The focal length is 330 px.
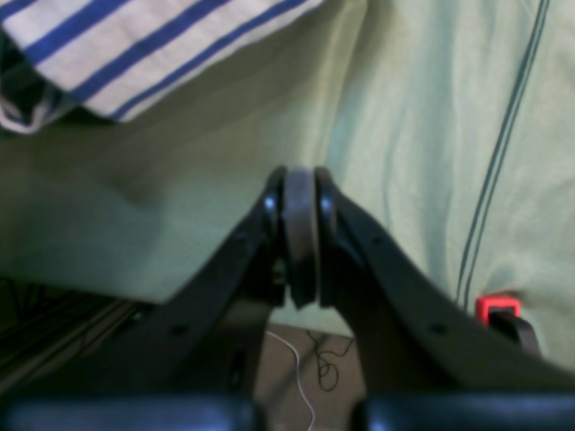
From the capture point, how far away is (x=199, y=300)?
0.07 metres

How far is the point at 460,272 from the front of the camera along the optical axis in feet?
0.68

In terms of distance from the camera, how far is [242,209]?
18.5 cm

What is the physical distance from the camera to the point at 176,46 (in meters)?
0.14

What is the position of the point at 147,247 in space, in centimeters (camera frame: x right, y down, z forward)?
(-7.3, 1.7, 17.9)

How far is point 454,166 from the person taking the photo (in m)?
0.21

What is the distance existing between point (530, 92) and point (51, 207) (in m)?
0.30

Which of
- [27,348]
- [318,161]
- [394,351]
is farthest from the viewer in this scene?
[27,348]

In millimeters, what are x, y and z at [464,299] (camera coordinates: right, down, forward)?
(117, 55, 209)

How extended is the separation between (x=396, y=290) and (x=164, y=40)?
5.27 inches

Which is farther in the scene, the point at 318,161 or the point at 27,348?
the point at 27,348

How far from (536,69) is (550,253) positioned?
132 mm

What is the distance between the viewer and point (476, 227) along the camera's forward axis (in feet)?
0.69

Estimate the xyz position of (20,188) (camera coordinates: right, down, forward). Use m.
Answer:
(-0.130, -0.013, 0.169)

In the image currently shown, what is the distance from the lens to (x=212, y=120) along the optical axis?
18.3cm

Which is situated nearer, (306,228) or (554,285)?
(306,228)

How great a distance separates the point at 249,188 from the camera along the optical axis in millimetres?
186

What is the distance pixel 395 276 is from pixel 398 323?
0.039 feet

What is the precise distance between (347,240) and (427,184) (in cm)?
14.2

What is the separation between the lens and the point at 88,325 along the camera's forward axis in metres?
0.44

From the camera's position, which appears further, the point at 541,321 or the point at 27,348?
the point at 27,348

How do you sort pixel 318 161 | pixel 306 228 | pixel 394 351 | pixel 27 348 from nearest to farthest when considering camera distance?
pixel 394 351
pixel 306 228
pixel 318 161
pixel 27 348

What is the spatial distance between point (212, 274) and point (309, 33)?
0.17 metres
